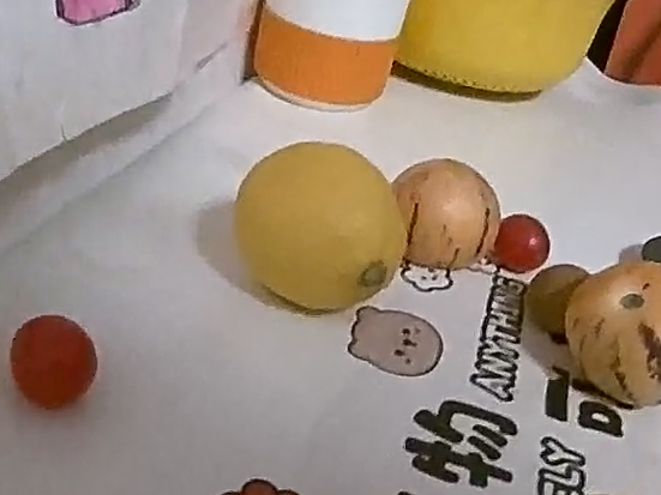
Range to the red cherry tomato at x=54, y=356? About 230 millimetres
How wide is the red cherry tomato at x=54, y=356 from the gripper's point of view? About 23 millimetres
